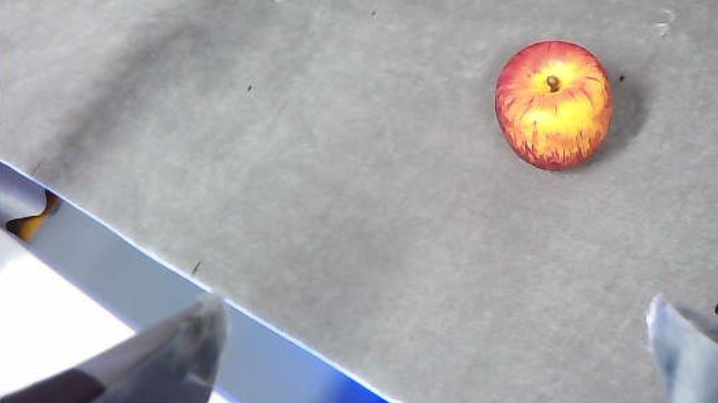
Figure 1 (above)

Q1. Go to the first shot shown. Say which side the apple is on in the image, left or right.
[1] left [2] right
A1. [2]

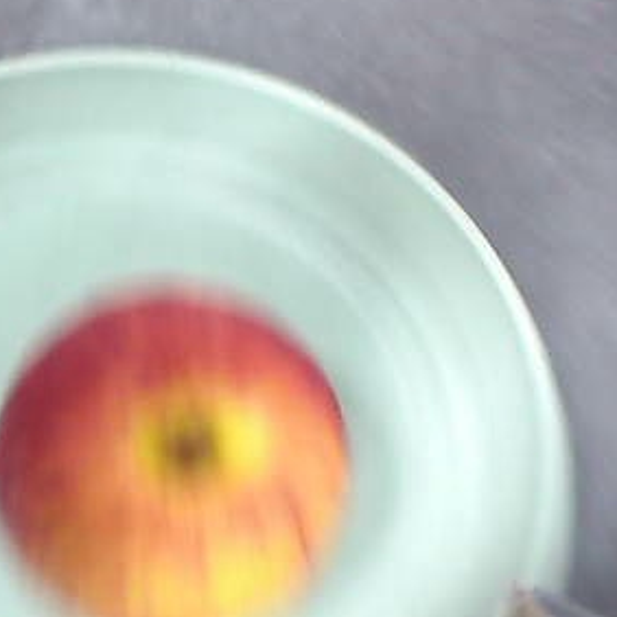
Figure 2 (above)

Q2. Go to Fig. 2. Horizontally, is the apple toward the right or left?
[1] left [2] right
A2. [1]

